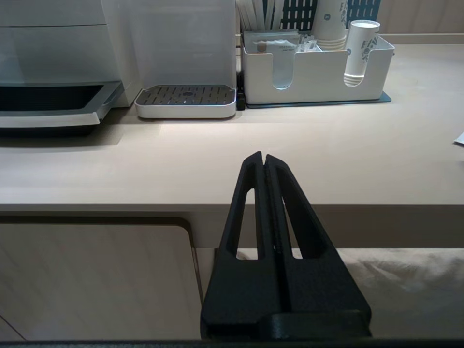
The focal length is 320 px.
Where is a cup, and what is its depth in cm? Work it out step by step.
Position in the image: (362, 41)
Edge pixels: (346, 45), (371, 50)
Apparent size = sqrt((371 - 346)^2 + (50 - 45)^2) = 25 px
Actual size: about 4.6 cm
Distance = focal length * actual size / apparent size = 320 * 4.6 / 25 = 58.9 cm
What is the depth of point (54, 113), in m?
0.49
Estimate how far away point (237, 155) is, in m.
0.49
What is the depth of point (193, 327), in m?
0.62
